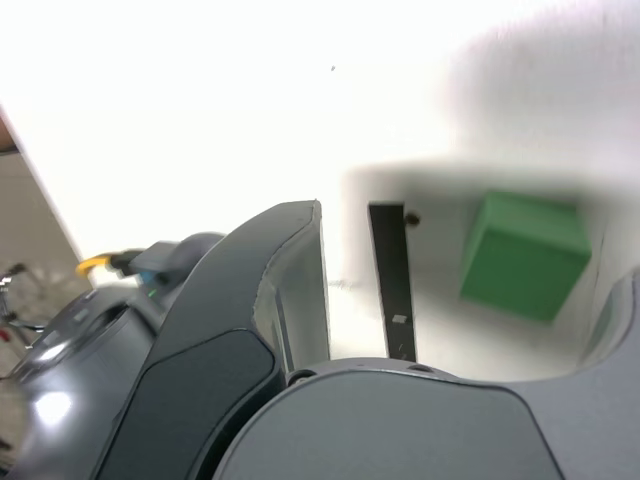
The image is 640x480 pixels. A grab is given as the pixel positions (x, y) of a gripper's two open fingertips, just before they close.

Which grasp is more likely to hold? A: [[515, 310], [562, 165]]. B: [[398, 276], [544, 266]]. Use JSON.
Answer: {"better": "A", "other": "finger_hits_object"}

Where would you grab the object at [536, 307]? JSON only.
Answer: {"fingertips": [[444, 259], [611, 237]]}

